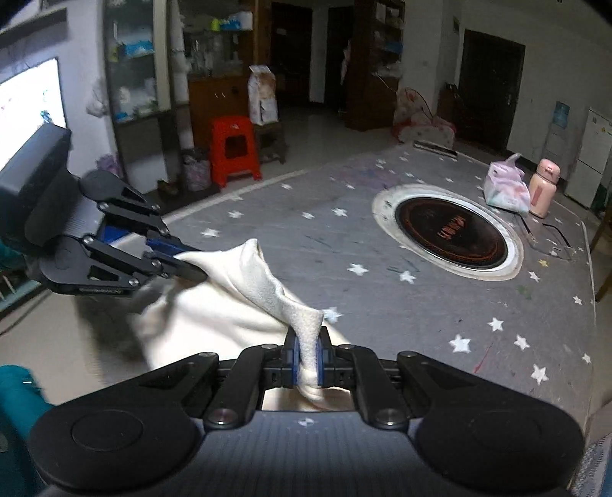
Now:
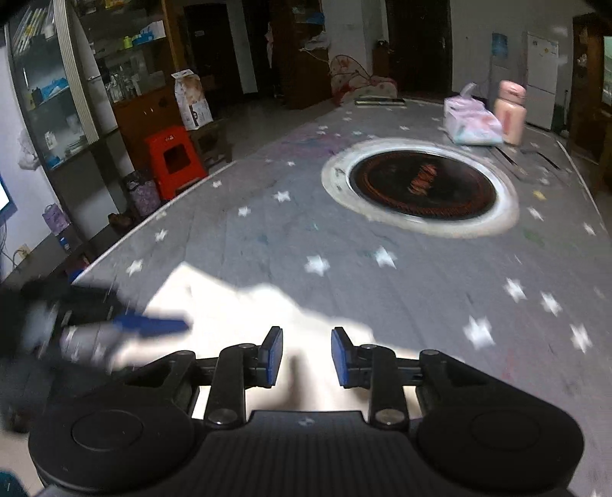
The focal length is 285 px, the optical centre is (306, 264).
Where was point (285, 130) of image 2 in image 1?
[341, 147]
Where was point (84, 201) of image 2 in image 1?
[139, 161]
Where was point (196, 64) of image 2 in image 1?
[271, 59]
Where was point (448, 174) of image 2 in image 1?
[472, 228]
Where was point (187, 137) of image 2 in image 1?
[251, 130]
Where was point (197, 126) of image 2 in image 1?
[262, 122]
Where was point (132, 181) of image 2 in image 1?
[190, 155]
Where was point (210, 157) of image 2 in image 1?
[265, 153]
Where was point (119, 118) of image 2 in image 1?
[192, 94]
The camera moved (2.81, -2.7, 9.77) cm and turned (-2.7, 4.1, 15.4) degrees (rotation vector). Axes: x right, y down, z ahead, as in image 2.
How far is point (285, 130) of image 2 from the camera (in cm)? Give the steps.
In image 1: (341, 147)
Lens distortion: too large to triangulate
Depth: about 272.0 cm
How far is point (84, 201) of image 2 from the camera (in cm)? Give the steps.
In image 1: (139, 161)
Lens distortion: too large to triangulate
Depth: about 139.6 cm
